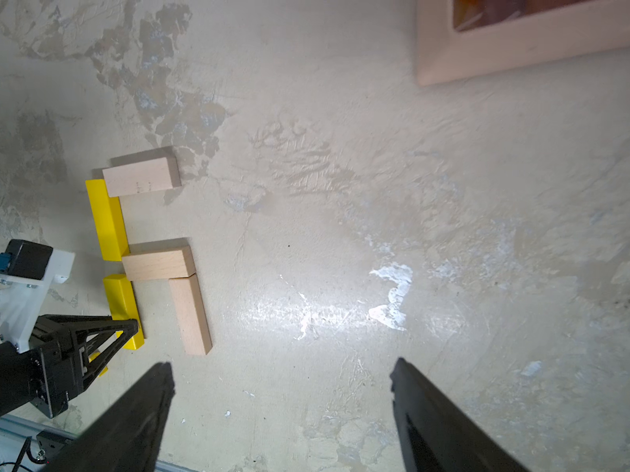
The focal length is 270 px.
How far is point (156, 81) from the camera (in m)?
0.263
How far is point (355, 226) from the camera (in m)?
0.235
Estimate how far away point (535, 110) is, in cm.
18.3
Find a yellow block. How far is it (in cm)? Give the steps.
Position in the image: (106, 207)
Opposite edges: (94, 222), (122, 216)
Size in the image = √((122 - 94)² + (222 - 216)²) = 29 px
True size ≈ 3.2 cm
Depth = focal length × true size / size in the image = 270 × 3.2 / 29 = 29.8 cm
